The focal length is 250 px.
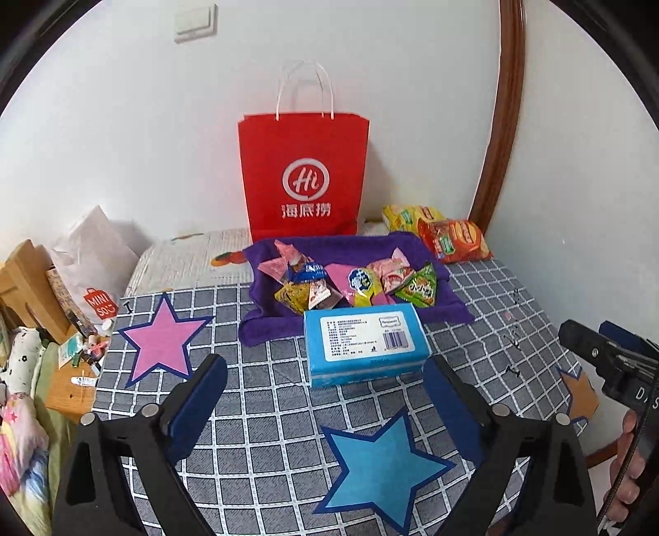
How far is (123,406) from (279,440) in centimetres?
23.4

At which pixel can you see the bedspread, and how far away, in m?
(267, 412), 0.285 m

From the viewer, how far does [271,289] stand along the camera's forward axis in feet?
1.376

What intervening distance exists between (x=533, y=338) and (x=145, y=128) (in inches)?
35.90

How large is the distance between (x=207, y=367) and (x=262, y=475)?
0.222 metres

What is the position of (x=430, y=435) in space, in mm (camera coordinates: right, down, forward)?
(133, 188, 261)

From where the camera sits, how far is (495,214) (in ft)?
2.164

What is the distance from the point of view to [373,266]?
457mm

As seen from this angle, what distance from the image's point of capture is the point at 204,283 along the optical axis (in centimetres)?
44.1

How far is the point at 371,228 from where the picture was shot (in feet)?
2.018

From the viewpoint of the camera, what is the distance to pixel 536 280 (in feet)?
1.779

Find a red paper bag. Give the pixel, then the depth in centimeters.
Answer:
[304,177], 42.4 centimeters

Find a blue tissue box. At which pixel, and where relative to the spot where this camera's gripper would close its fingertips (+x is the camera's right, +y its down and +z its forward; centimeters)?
[364, 344], offset (4.9, 3.6, 17.1)

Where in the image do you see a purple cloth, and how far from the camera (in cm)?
(263, 325), 34.7 cm

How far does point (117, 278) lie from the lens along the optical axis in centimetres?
44.1

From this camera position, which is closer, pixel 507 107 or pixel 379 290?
pixel 379 290

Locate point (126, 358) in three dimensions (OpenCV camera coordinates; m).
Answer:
(-0.324, 0.116, 0.308)

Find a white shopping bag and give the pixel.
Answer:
(94, 264)

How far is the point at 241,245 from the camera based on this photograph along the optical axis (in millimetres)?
537

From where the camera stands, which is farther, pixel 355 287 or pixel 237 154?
pixel 237 154

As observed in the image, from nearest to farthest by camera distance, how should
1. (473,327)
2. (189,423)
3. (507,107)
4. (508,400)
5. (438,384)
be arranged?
(189,423) → (438,384) → (508,400) → (473,327) → (507,107)

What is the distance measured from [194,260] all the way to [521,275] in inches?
34.77
